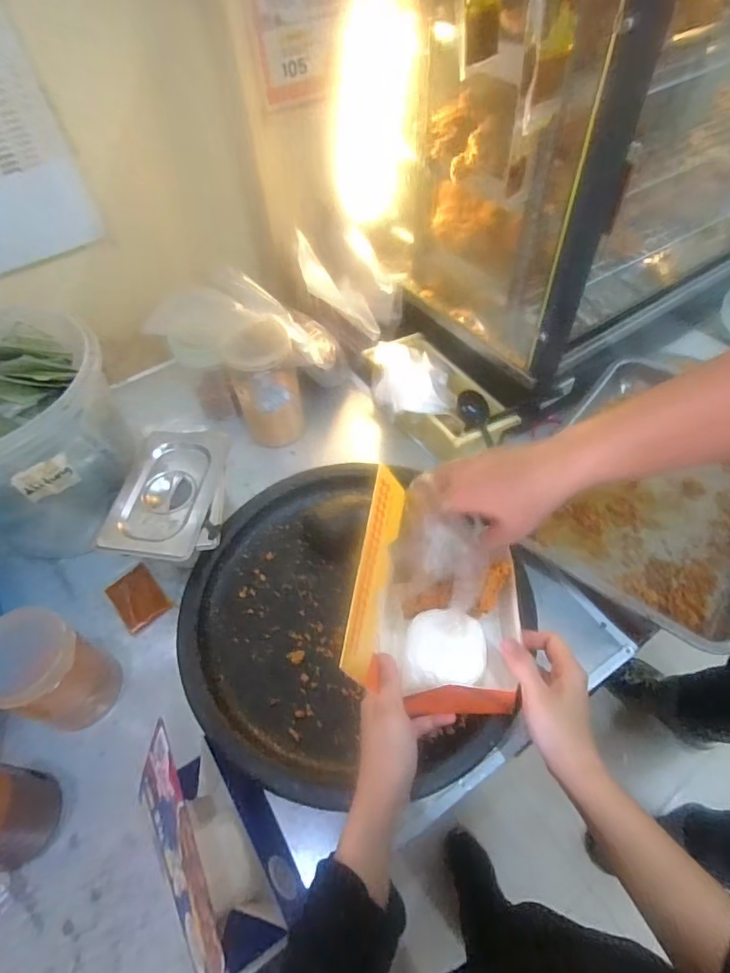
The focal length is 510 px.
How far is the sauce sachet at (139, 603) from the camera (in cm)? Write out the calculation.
Endpoints: (121, 577), (154, 622)
Actual size ≈ 7.0 cm
Size in the image = √((154 - 121)² + (622 - 577)²) = 56 px
Distance = focal length × actual size / size in the image = 510 × 7.0 / 56 = 63.8 cm
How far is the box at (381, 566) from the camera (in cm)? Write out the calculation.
Endpoints: (404, 486), (405, 707)
Actual size ≈ 19.5 cm
Size in the image = √((405 - 404)² + (707 - 486)²) = 221 px
Distance = focal length × actual size / size in the image = 510 × 19.5 / 221 = 45.0 cm
